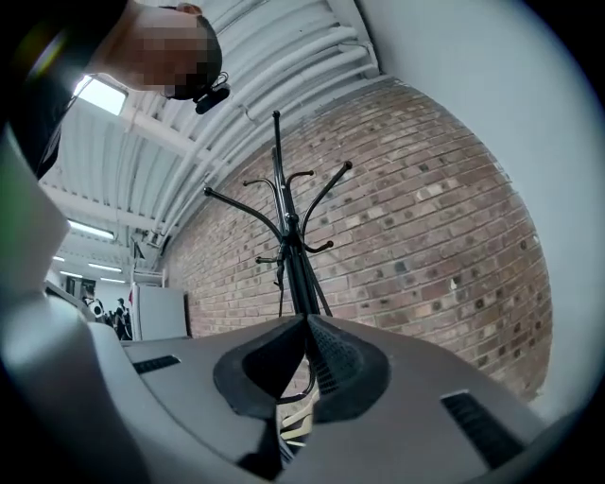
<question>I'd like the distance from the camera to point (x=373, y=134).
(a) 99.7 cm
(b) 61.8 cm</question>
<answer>b</answer>
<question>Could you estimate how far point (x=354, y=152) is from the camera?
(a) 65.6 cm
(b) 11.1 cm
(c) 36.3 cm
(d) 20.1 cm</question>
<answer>a</answer>
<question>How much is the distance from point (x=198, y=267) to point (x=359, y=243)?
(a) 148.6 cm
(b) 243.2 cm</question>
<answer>a</answer>
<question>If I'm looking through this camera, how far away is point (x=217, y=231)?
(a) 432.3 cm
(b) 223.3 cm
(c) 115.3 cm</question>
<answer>c</answer>
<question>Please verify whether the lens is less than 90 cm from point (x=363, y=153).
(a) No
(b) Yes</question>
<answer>b</answer>
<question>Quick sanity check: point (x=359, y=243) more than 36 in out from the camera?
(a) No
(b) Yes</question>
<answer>a</answer>
